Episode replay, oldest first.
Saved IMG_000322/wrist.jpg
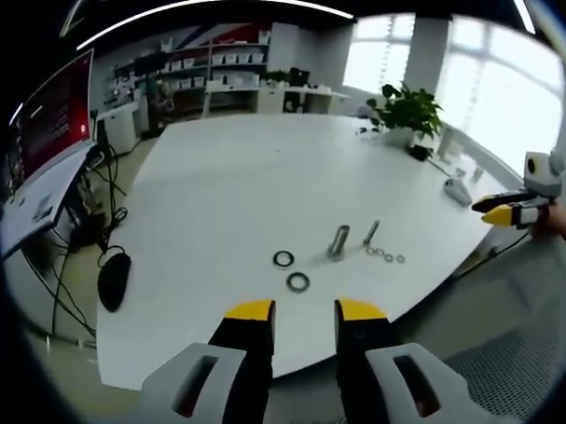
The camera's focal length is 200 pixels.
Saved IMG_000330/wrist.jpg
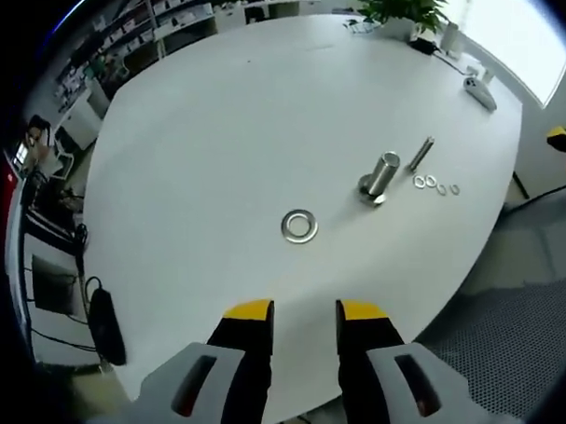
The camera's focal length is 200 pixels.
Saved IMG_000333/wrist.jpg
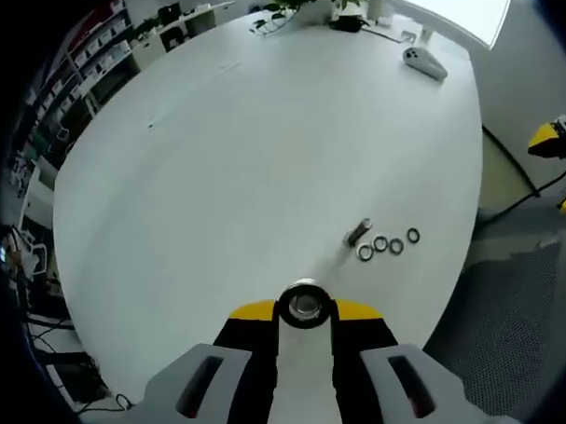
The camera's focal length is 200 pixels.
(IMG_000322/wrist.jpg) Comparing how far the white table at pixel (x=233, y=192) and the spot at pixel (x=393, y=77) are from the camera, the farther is the spot at pixel (x=393, y=77).
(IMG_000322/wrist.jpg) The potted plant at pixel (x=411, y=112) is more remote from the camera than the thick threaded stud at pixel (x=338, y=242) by 16.2 inches.
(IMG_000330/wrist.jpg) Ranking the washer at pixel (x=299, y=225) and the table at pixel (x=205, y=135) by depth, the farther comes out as the table.
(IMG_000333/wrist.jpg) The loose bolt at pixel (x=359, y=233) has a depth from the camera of 6.5 inches.
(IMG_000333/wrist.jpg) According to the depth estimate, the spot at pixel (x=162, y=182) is 10.4 inches from the camera.
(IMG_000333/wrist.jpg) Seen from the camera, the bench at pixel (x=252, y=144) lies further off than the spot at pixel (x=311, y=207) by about 1.7 inches.
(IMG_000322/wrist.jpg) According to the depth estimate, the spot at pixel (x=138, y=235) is 13.1 inches from the camera.
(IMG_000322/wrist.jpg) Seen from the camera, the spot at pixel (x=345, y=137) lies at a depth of 33.6 inches.
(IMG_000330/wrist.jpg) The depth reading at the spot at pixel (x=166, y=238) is 8.4 inches.
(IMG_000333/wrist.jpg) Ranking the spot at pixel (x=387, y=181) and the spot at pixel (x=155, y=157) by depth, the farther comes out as the spot at pixel (x=155, y=157).
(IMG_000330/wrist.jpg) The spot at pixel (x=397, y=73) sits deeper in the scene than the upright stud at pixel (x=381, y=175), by 6.8 inches.
